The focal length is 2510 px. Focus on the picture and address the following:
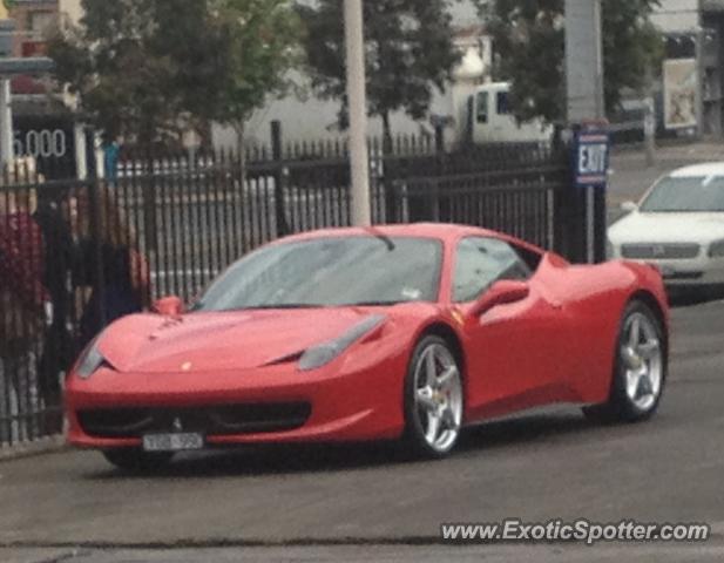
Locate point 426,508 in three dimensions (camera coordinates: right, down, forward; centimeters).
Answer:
(29, 102, 1126)

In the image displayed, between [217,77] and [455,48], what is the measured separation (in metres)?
16.3

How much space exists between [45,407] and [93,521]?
406 cm

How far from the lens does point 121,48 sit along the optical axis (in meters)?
49.5

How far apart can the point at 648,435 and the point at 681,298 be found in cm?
1395

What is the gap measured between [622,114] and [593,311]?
57.0 meters

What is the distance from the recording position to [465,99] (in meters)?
69.8

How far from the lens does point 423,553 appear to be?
396 inches

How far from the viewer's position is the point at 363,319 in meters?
13.2

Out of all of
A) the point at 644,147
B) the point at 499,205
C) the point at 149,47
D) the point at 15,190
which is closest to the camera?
the point at 15,190

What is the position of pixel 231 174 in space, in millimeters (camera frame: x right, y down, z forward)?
(-892, -735, 17203)

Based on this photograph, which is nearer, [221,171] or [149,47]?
[221,171]

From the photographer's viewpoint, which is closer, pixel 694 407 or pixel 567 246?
pixel 694 407

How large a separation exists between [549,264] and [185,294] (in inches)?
128

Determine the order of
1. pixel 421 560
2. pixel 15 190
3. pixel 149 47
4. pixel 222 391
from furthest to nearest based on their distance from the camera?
pixel 149 47 → pixel 15 190 → pixel 222 391 → pixel 421 560

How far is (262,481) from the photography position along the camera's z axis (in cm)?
1268

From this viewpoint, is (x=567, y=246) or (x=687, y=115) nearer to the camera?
(x=567, y=246)

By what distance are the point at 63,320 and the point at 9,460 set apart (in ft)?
4.00

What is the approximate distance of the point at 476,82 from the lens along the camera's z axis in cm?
7019

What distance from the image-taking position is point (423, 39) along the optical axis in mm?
63750

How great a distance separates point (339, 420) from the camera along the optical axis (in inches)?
505

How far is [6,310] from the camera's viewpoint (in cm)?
1527

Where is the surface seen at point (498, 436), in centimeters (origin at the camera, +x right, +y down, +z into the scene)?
(80, 91, 1476)
